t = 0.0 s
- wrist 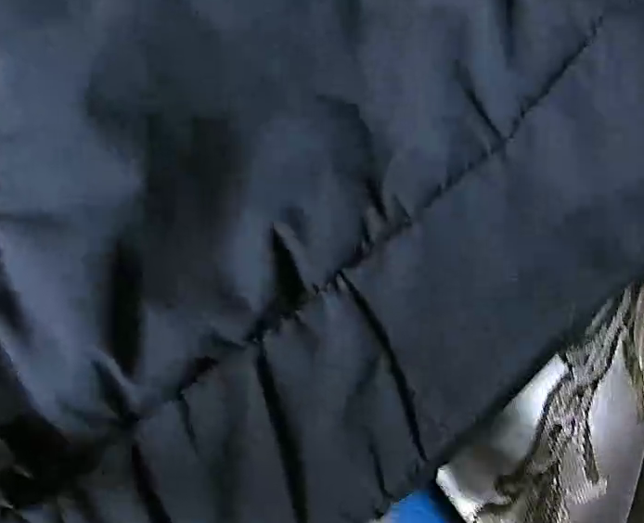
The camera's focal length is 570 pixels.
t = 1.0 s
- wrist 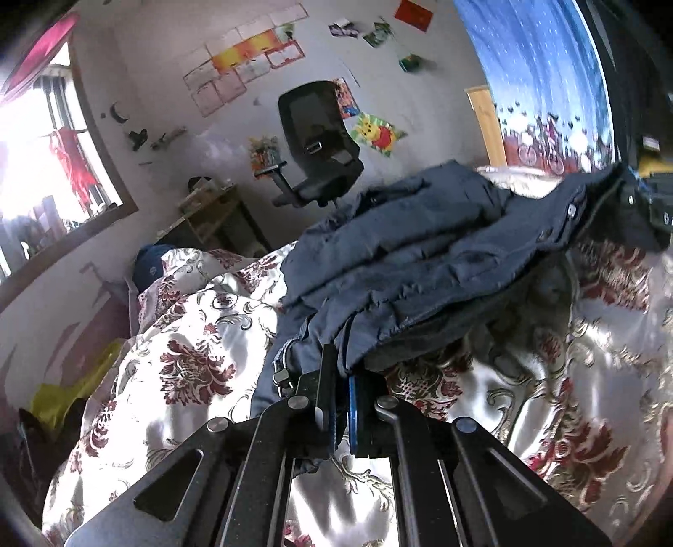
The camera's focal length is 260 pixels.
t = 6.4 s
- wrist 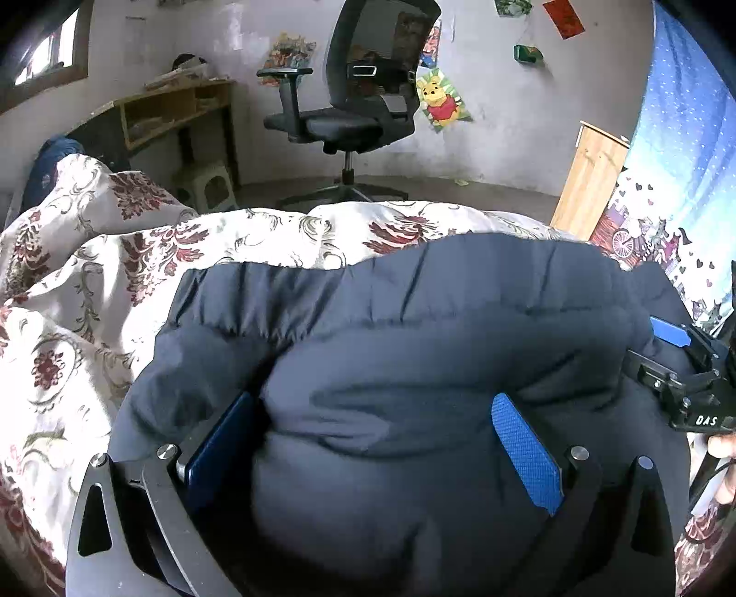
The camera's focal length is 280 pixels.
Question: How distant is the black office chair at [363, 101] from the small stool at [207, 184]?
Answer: around 83.6 cm

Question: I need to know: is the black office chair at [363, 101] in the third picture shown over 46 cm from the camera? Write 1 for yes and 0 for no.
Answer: 1

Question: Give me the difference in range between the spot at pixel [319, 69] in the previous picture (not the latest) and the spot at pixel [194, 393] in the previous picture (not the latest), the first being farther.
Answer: around 119.8 cm

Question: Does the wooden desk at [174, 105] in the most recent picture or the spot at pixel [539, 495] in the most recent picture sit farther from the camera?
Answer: the wooden desk at [174, 105] in the most recent picture

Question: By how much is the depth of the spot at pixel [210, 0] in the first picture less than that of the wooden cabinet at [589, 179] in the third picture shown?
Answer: 76.6 cm

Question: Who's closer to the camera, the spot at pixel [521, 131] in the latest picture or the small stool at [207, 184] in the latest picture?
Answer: the small stool at [207, 184] in the latest picture

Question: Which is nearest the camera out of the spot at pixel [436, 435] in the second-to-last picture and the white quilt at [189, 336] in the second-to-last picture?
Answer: the spot at pixel [436, 435] in the second-to-last picture

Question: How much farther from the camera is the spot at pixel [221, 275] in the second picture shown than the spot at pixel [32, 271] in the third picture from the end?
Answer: 56.8 cm

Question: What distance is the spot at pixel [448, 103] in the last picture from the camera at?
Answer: around 133.8 cm

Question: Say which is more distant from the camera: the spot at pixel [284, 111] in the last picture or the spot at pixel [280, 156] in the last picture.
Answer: the spot at pixel [280, 156] in the last picture

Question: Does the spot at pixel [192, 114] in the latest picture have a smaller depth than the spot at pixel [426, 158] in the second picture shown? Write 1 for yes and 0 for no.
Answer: 1

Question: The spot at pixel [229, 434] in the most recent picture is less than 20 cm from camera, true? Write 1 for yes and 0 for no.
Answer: 1

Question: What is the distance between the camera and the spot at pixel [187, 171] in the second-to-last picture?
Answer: around 167.3 cm

